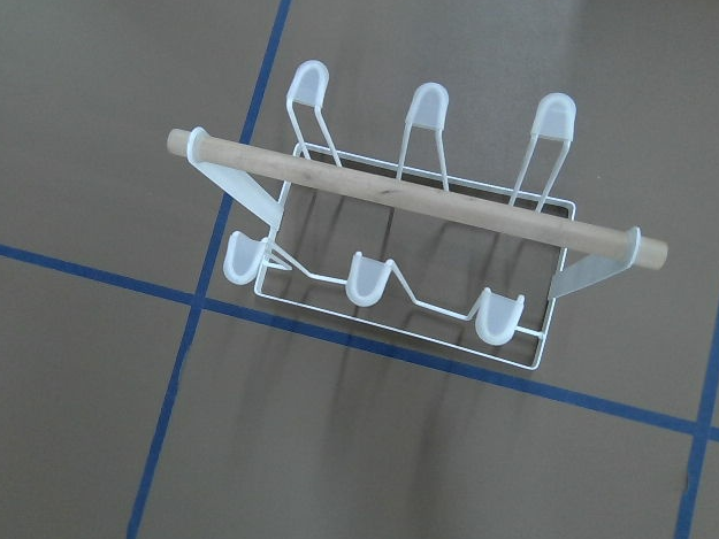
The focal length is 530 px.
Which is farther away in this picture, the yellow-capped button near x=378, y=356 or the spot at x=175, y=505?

no yellow-capped button in this image

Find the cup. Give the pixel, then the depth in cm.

no cup in this image

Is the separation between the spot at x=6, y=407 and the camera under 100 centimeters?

yes

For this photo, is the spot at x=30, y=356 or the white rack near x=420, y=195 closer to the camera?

the white rack near x=420, y=195

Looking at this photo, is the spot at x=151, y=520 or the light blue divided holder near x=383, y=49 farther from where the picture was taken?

not found

